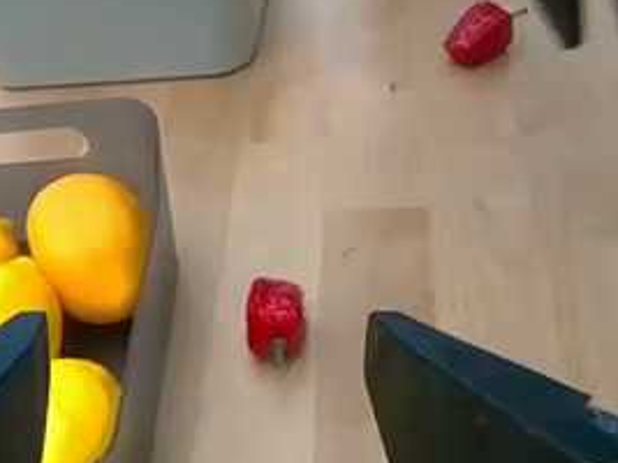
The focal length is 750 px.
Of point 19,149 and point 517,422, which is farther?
point 19,149

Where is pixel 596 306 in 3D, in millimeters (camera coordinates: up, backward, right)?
(-30, -332, 112)

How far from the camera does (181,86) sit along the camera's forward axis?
458 millimetres

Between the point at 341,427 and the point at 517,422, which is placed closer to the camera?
the point at 517,422

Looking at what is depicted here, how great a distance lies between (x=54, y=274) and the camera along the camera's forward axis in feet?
0.972

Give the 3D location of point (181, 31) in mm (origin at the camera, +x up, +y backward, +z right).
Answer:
(116, -429, -74)

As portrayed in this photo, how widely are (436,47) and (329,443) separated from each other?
258 millimetres

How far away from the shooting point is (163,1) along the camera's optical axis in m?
0.412

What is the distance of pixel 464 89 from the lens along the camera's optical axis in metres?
0.432

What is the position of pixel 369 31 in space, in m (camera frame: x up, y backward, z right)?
(0.123, -0.479, 0.034)

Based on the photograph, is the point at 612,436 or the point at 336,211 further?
the point at 336,211

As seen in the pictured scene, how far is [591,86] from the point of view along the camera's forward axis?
42.5cm

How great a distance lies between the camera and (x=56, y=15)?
1.374ft

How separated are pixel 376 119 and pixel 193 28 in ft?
0.380

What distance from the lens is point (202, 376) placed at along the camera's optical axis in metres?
0.318

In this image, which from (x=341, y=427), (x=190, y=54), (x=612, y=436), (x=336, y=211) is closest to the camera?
(x=612, y=436)

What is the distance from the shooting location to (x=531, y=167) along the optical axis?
389 millimetres

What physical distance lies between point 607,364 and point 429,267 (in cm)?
7.8

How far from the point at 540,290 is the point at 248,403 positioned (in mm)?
131

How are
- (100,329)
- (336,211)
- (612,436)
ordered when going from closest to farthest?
(612,436) < (100,329) < (336,211)

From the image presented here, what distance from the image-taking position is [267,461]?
0.291 meters

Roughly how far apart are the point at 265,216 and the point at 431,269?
0.084 metres
